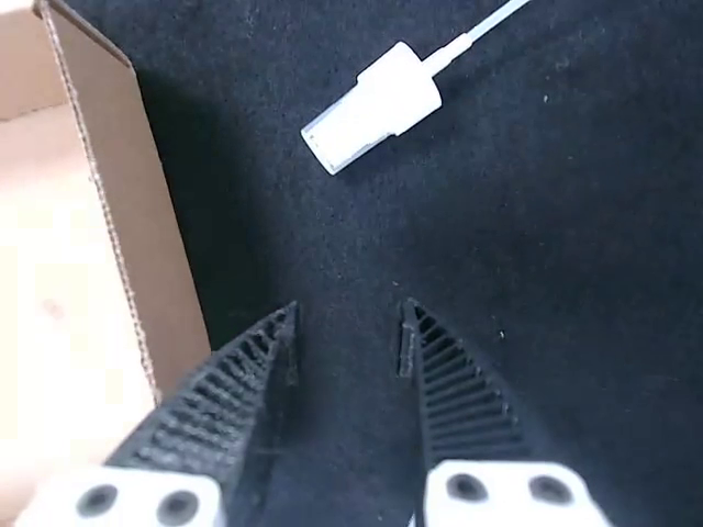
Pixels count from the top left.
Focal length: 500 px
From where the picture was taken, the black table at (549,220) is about 16.9 cm away.
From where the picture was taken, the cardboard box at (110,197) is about 12.4 cm away.
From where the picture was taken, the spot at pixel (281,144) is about 17.8 cm away.
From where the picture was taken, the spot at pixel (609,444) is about 16.4 cm away.
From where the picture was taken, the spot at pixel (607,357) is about 16.5 cm away.
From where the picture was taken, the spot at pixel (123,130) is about 15.0 cm away.
